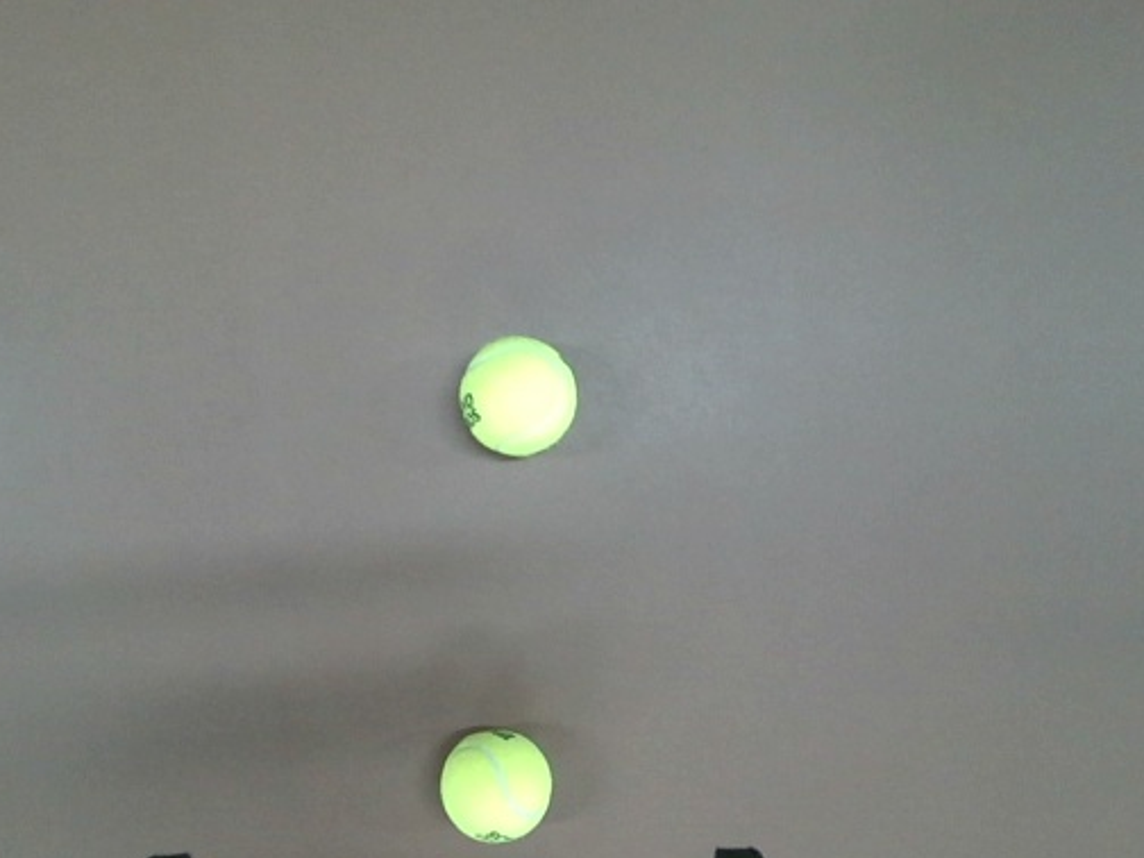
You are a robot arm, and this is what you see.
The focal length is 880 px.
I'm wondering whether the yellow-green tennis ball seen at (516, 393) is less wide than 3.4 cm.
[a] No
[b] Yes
[a] No
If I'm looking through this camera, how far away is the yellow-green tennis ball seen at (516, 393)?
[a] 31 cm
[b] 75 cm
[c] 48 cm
[c] 48 cm
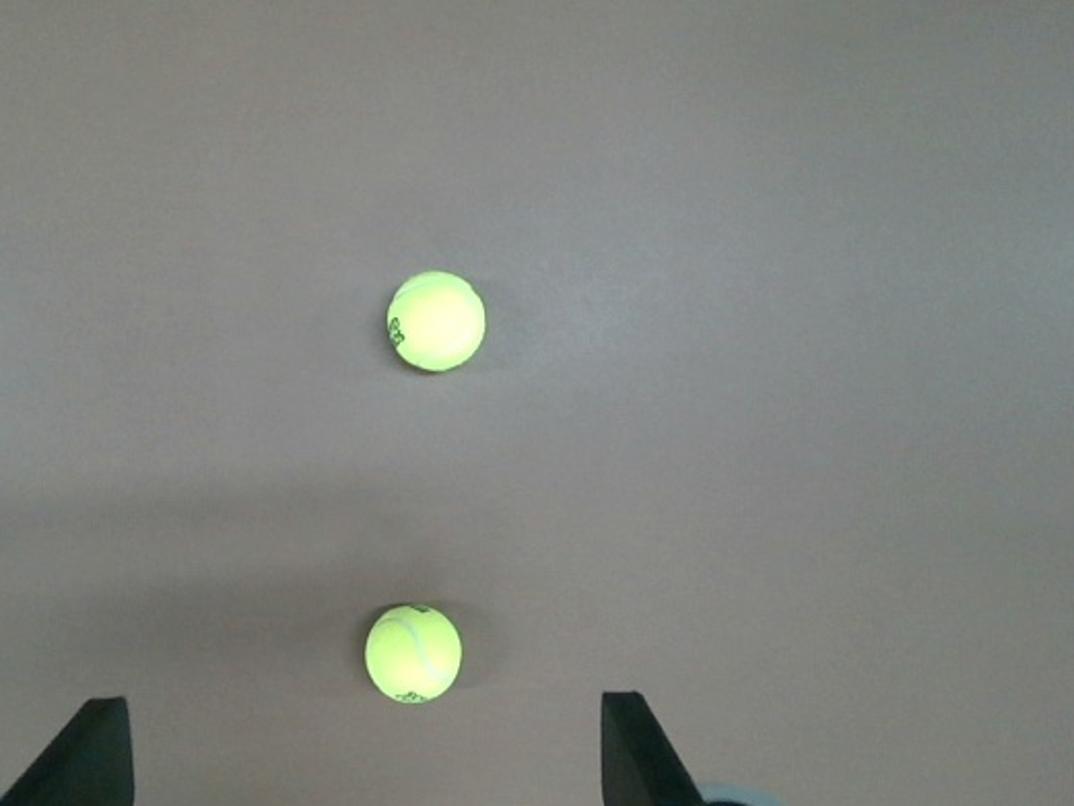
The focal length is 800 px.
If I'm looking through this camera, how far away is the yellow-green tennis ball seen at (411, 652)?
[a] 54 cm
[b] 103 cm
[a] 54 cm
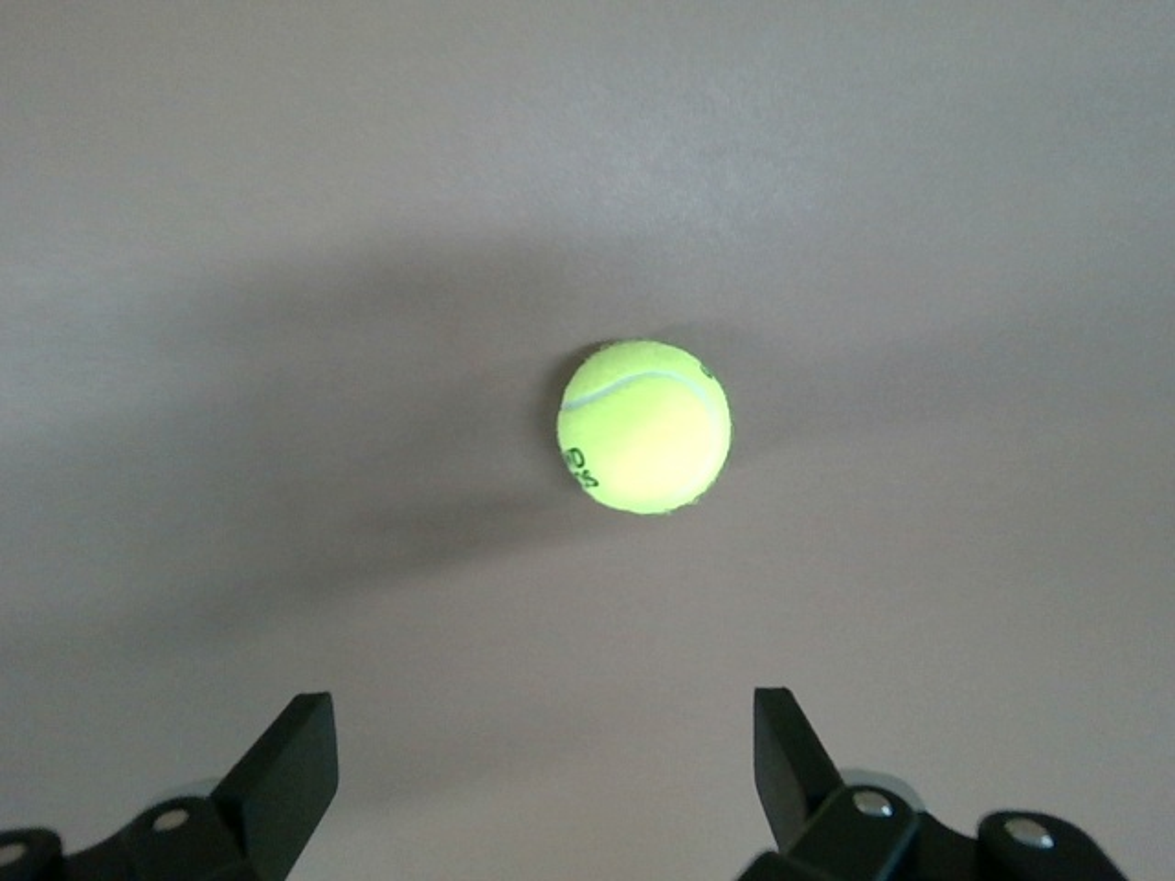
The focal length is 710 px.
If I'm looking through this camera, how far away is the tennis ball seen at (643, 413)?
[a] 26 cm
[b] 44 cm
[a] 26 cm
